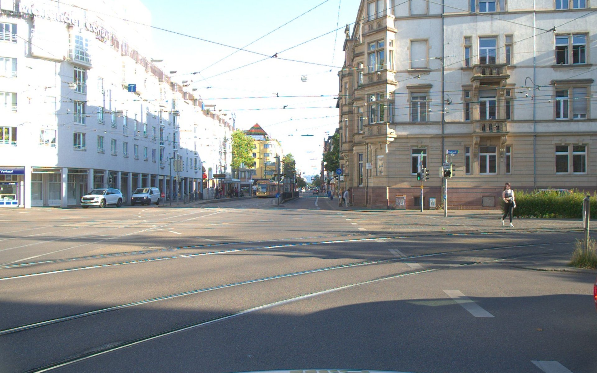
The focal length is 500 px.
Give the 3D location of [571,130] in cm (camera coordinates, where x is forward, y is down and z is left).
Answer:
(3709, -372, -1980)

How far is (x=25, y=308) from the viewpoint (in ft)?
21.1

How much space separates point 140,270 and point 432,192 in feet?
105

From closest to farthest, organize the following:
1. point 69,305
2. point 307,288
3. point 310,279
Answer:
1. point 69,305
2. point 307,288
3. point 310,279

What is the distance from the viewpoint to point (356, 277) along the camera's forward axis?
862 centimetres

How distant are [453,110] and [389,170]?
6.49m

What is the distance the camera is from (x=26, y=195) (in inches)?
1783

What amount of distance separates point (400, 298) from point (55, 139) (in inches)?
1750

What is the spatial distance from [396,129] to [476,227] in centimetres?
2043

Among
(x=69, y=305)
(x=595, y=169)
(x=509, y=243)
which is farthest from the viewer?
(x=595, y=169)

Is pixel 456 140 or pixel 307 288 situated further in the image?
pixel 456 140

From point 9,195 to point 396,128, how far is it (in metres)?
34.2

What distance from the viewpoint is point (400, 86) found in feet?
128

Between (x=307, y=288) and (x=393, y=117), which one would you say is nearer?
(x=307, y=288)

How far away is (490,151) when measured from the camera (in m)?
43.3

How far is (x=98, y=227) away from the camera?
20.4 m

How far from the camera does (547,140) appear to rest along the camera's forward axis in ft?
123

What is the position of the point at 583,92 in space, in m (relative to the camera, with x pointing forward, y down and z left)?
(37.23, -6.40, -20.75)

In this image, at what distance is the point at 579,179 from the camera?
3707 centimetres

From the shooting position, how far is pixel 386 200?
3907cm

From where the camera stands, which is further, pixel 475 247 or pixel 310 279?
pixel 475 247

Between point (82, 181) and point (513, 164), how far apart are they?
41570 millimetres

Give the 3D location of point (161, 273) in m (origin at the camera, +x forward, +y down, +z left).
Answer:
(9.07, 1.55, 2.57)
